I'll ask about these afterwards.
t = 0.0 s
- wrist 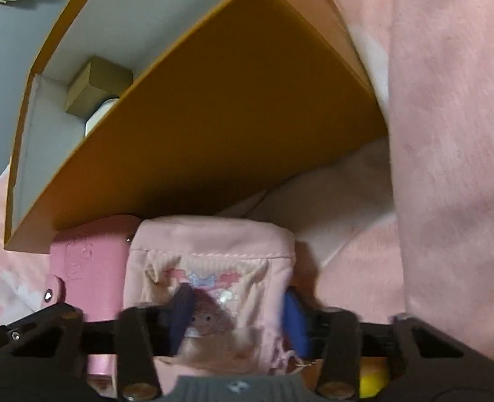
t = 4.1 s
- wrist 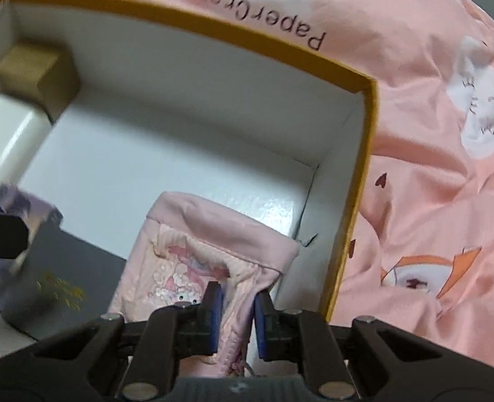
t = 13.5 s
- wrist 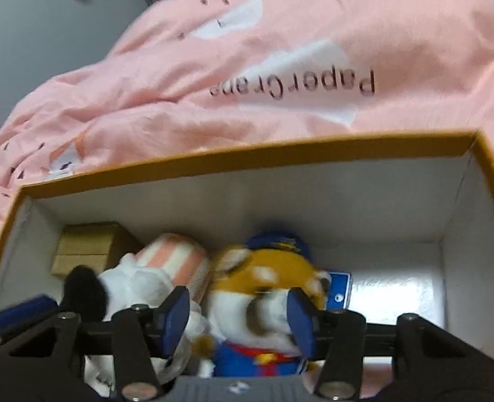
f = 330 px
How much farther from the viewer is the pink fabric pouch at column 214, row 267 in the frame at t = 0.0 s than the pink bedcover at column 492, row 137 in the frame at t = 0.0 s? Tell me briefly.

Looks like 3 inches.

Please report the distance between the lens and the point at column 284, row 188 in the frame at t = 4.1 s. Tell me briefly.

Looks like 11 inches.

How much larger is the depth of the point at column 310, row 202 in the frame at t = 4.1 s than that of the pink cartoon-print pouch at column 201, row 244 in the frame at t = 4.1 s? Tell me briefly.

About 4 inches further away.

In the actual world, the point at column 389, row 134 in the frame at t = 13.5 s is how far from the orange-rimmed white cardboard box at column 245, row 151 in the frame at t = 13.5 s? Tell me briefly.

It comes to 3 inches.

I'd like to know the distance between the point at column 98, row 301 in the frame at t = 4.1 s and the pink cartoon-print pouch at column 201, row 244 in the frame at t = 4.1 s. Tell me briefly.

Looks like 3 inches.

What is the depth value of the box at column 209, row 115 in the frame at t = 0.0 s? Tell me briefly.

5 inches, roughly.

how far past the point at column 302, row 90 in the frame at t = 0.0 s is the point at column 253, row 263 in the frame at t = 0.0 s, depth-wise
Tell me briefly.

I'd say 1 inch.

